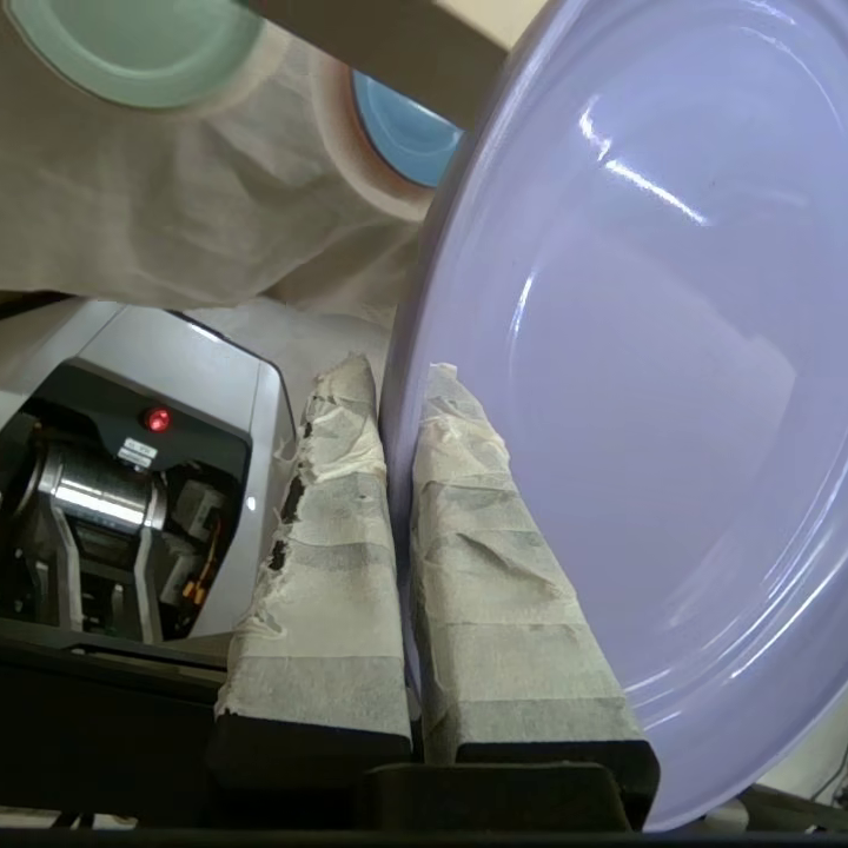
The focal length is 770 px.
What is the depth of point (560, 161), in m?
0.15
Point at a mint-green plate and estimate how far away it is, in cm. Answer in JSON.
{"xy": [153, 54], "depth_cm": 55.6}
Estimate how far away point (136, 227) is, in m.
0.69
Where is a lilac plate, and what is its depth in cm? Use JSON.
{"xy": [729, 237], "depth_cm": 17.2}
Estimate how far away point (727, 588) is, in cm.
19.6
